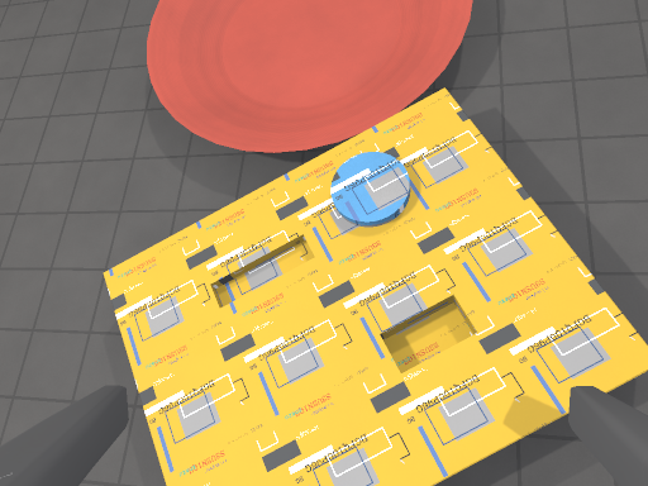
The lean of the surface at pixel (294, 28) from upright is 90 deg.
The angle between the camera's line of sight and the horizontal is 64 deg.
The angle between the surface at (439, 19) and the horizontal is 28 deg.
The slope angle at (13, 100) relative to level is 0 deg.
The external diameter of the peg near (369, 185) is 0.04 metres.
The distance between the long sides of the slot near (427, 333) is 0.02 metres.
